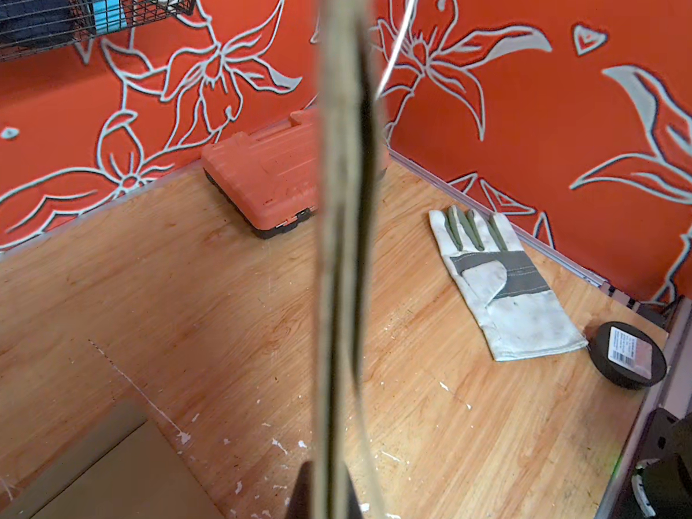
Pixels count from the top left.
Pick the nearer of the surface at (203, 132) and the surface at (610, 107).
surface at (610, 107)
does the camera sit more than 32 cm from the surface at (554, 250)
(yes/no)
Yes.
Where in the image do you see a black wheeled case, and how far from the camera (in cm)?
No black wheeled case in view.
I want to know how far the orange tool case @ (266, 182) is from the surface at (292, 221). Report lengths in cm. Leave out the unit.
6.8
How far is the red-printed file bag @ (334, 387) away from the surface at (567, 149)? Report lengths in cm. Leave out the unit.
Not in view.
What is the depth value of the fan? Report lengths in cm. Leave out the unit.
Not in this picture.
